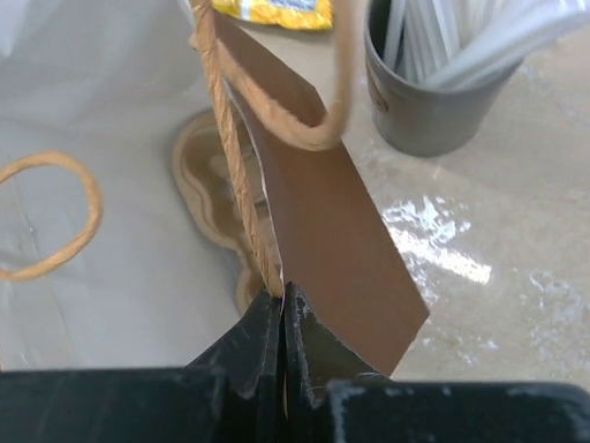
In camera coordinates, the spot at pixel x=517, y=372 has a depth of 39.7 cm.
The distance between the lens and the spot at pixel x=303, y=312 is 11.3 cm.
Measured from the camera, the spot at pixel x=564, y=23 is 22.5 cm away.
